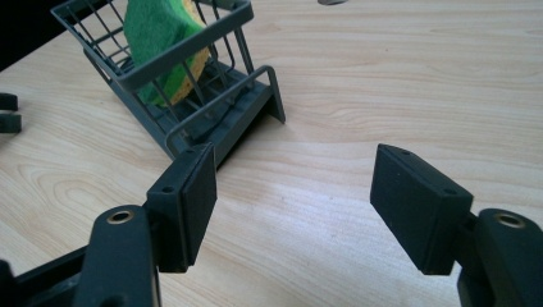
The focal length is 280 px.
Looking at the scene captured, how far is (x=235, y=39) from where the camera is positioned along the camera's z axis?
0.371 meters

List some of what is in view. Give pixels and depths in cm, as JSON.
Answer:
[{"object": "basket", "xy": [211, 120], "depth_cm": 21.9}]

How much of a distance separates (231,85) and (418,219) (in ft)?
0.612

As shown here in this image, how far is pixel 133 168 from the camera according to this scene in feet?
0.822

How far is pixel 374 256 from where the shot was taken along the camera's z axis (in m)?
0.157

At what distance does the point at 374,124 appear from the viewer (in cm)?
21.8

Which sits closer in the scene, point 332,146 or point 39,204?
point 332,146

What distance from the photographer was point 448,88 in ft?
0.735

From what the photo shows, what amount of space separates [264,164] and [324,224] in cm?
6.8

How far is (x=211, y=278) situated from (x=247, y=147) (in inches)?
4.12

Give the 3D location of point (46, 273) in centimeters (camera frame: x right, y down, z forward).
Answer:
(-4.9, 2.6, 6.1)

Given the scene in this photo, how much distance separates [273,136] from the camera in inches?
9.27

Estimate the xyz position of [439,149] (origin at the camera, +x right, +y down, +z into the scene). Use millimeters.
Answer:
(117, -4, 191)

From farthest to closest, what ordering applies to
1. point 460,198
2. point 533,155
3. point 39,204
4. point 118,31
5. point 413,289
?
point 118,31 → point 39,204 → point 533,155 → point 413,289 → point 460,198

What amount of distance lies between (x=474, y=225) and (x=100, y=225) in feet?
0.299

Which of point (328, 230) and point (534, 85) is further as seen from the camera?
point (534, 85)

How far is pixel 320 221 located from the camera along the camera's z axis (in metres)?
0.178

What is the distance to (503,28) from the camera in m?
0.256
